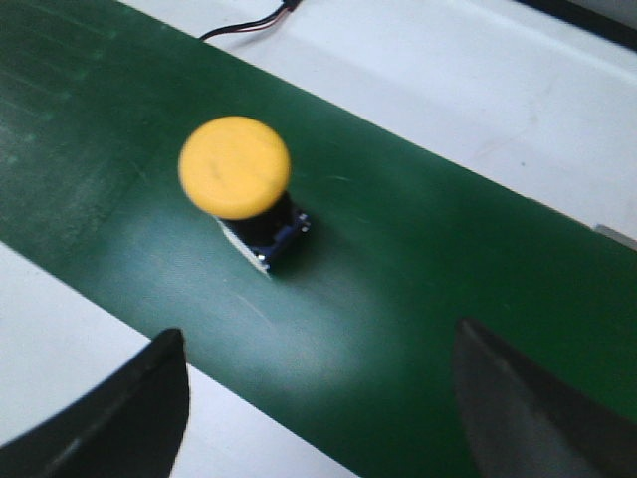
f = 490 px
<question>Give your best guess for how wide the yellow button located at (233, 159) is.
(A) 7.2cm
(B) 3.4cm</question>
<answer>B</answer>
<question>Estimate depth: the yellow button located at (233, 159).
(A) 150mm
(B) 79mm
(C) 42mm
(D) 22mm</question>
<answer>A</answer>
